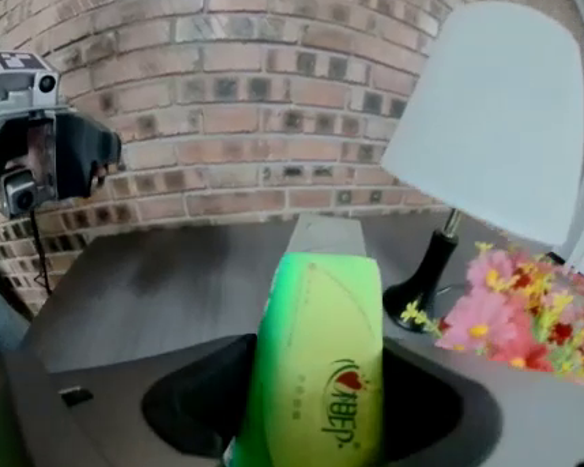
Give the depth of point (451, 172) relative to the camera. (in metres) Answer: approx. 0.122 m
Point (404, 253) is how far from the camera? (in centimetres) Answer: approx. 41.8 cm
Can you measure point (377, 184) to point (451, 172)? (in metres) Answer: approx. 0.440 m
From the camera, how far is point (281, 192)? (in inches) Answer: approx. 19.5 in
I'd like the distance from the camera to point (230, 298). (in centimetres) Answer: approx. 30.0 cm
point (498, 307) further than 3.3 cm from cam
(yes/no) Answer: yes
